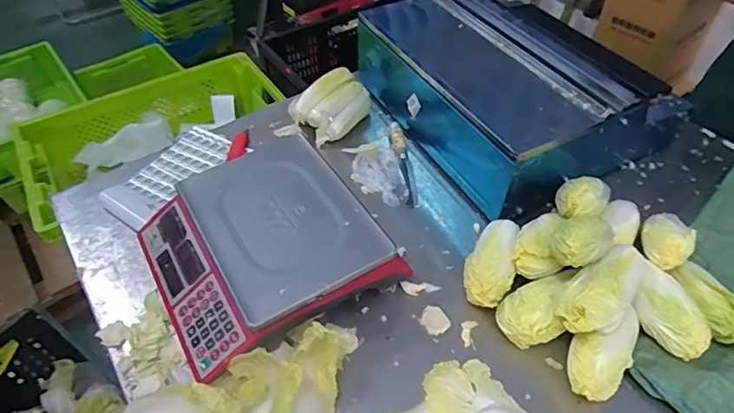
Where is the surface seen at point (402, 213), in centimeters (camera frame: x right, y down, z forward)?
(6.0, 1.1, 84.8)

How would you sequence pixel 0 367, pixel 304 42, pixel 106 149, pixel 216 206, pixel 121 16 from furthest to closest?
pixel 121 16 > pixel 304 42 > pixel 106 149 > pixel 0 367 > pixel 216 206

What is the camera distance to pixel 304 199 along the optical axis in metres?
0.73

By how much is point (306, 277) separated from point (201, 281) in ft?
0.49

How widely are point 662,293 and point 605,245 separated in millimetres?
99

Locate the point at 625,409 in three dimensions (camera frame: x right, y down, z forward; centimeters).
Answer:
(32.6, 25.6, 62.6)

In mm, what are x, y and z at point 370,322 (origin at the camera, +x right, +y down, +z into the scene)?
(4, 165, 710)

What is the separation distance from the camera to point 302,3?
2339 mm

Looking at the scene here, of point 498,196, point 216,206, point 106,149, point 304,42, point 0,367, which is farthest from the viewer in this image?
point 304,42

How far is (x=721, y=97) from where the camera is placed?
1036 millimetres

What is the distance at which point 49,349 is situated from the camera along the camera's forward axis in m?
1.00

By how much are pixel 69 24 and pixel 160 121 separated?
1423mm

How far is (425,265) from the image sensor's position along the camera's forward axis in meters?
0.78

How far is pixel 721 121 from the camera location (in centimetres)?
105.7

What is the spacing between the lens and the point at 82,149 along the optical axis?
1177mm

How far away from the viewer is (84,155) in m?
1.19

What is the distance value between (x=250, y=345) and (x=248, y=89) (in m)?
0.90

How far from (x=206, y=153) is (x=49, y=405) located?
0.64 meters

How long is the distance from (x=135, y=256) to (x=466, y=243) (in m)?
0.52

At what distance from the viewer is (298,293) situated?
62.3 centimetres

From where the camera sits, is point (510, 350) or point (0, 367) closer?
point (510, 350)

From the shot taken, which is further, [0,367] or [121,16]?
[121,16]

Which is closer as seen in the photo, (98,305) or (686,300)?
(686,300)
